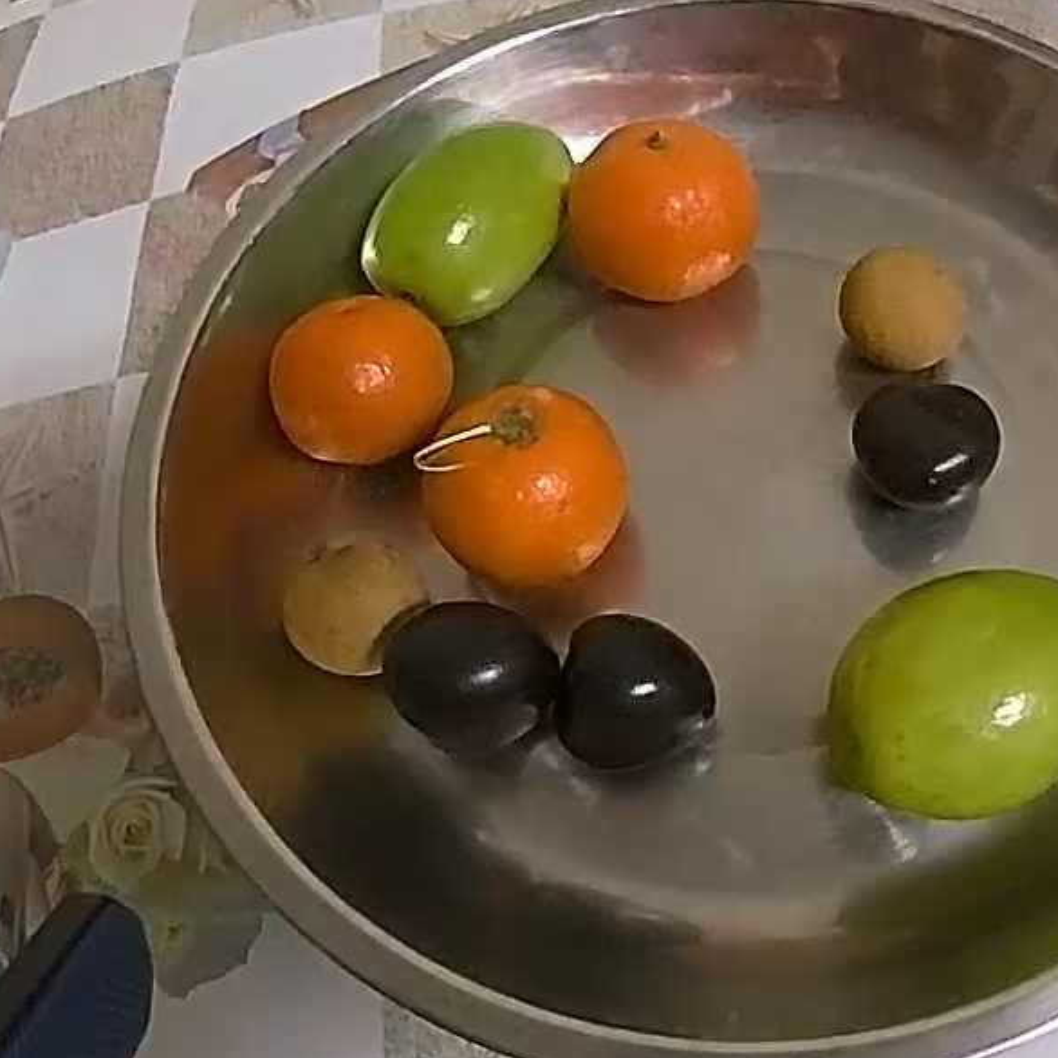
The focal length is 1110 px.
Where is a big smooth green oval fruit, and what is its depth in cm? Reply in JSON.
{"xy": [961, 703], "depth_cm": 15.5}
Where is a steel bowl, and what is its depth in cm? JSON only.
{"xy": [730, 923], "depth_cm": 17.8}
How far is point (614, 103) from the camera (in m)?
0.242
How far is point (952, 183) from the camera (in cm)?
23.3
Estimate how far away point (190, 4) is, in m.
0.308
